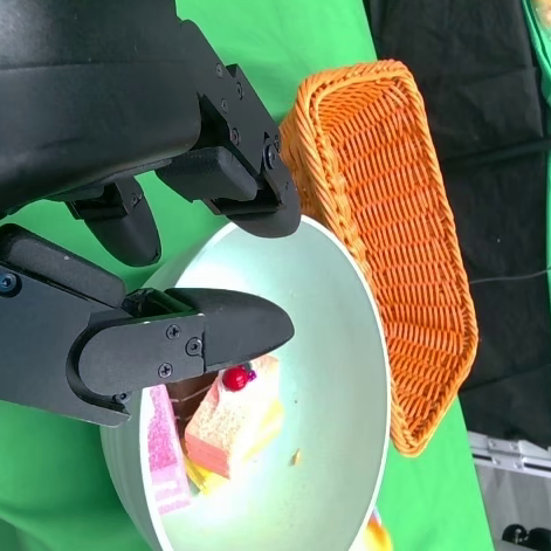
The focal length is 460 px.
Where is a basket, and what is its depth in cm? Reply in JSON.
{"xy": [391, 200], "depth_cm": 45.3}
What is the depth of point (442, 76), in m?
0.851
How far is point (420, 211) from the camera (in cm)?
44.1
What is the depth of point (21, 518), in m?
0.232
